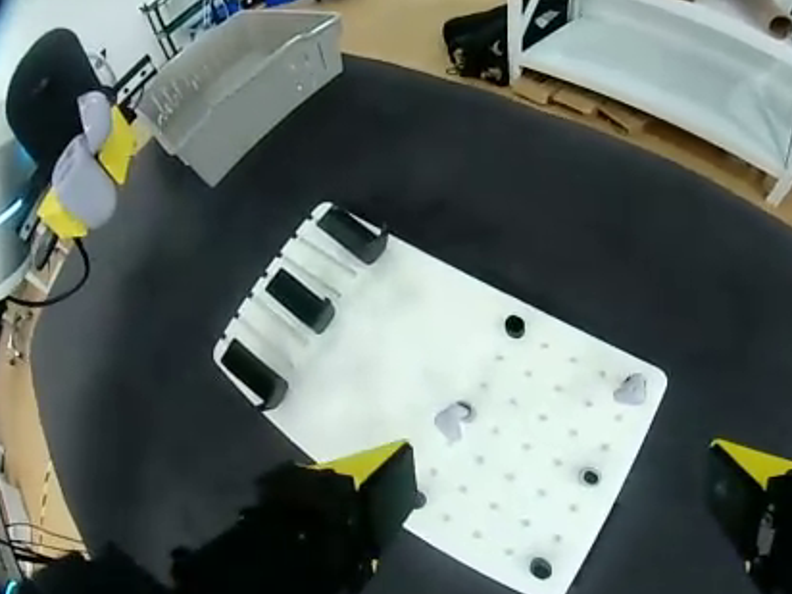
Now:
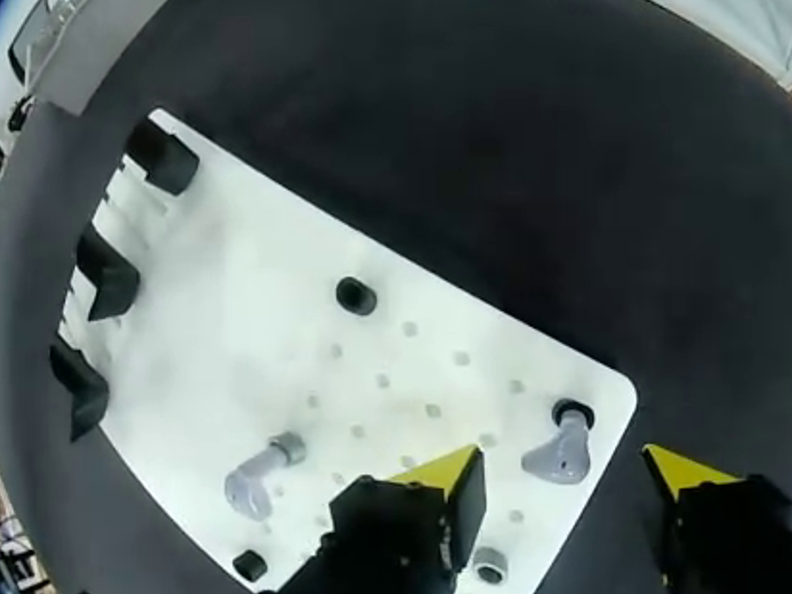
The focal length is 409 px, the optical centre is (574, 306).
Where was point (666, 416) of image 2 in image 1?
[685, 393]
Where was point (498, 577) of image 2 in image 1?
[595, 479]
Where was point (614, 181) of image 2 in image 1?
[647, 269]
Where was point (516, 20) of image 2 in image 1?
[582, 173]
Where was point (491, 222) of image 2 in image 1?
[583, 292]
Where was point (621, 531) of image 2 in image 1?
[665, 462]
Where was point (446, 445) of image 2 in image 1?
[565, 406]
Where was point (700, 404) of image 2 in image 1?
[705, 387]
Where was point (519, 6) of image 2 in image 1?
[583, 163]
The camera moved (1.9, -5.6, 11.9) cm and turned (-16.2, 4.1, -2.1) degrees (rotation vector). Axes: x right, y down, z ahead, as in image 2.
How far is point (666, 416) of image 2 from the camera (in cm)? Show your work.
Same point in image 1: (685, 393)
Lens distortion: small
Without the rotation = (685, 393) rotated by (16.2, -4.1, 2.1) degrees = (651, 279)
Shift in y = 279 − 416 = -137 px
Pixels from centre = 279 − 306 = -27 px
Depth = (focal length × move down − pixels from centre × move ahead) ÷ shift = (409 × (-5.6) − (-27) × 11.9) ÷ (-137) = (-2290.4 − (-321.3)) ÷ (-137) = -1969.1 ÷ (-137) = 14.4 cm
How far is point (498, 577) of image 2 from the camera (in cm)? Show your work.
Same point in image 1: (595, 479)
Lens distortion: too large to triangulate
Depth ≈ 11.2 cm
